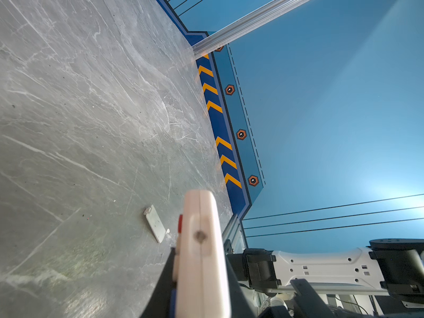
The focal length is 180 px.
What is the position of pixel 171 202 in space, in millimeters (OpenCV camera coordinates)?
(-84, 81, 353)

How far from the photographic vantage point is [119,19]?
32.7 centimetres

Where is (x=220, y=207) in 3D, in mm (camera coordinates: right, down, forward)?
(26, 160, 631)

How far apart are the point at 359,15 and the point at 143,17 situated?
2.429 ft

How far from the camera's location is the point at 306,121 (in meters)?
0.73

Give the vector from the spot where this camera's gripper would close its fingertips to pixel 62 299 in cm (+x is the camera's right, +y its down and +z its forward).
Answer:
(-12.9, 7.2, 6.0)

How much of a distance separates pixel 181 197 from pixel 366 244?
0.71 m

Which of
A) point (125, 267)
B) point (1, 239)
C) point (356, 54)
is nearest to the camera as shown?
point (1, 239)

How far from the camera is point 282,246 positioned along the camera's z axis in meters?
0.78

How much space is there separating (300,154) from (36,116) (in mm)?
779

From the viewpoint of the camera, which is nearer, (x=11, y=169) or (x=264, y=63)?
(x=11, y=169)

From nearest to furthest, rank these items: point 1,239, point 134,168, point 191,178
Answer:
point 1,239
point 134,168
point 191,178

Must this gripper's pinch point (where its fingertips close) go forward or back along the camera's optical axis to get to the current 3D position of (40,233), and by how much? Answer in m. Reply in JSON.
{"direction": "forward", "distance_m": 0.054}

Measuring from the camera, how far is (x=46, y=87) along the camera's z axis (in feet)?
0.58

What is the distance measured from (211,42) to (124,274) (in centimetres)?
85.4

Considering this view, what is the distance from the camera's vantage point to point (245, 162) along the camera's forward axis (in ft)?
2.66

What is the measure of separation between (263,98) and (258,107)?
0.125 ft

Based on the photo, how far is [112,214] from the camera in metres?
0.22

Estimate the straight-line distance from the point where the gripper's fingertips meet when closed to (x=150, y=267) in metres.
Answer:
0.22

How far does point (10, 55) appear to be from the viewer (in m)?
0.15

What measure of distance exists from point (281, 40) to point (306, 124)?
33.4 cm

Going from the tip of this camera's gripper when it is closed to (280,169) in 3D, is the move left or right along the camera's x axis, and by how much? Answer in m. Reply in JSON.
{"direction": "right", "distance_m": 0.288}

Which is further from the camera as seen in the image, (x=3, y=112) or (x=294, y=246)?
(x=294, y=246)

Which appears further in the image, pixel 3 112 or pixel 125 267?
pixel 125 267

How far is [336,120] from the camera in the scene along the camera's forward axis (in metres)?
0.70

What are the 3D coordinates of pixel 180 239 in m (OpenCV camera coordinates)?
(-0.013, 0.029, 0.068)

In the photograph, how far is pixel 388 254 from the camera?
0.37 metres
